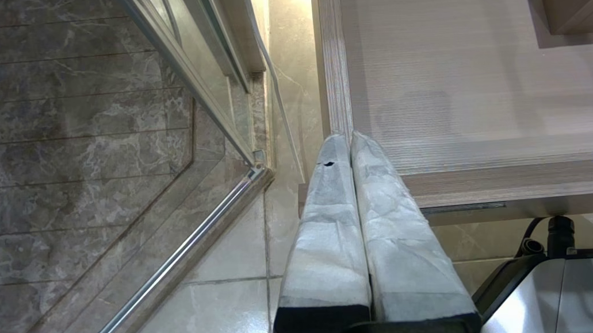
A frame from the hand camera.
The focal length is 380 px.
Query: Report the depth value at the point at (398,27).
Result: 0.406 m
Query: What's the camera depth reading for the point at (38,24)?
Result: 0.703 m
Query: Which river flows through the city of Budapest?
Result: The Danube
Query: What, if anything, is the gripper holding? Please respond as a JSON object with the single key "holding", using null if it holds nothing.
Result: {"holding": null}
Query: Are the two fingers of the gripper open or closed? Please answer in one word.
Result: Closed
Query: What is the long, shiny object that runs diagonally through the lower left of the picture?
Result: A metal rail
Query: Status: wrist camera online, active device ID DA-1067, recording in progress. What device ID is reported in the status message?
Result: The reported device ID is DA-1067.
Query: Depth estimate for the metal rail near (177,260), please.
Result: 0.551 m
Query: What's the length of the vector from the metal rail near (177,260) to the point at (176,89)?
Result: 0.285 m
